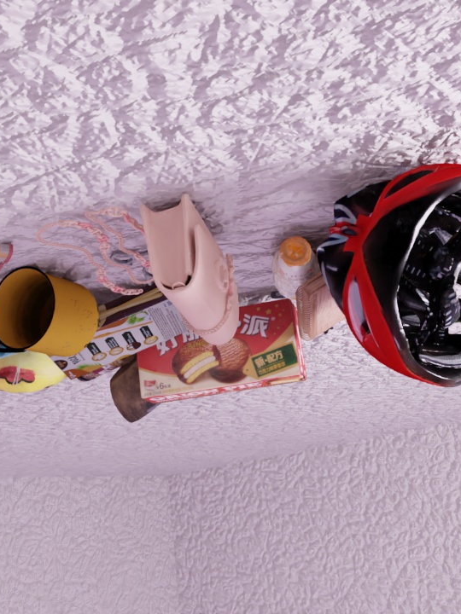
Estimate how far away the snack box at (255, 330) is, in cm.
113.2
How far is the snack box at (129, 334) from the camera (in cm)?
106.0
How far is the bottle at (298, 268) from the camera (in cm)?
93.6
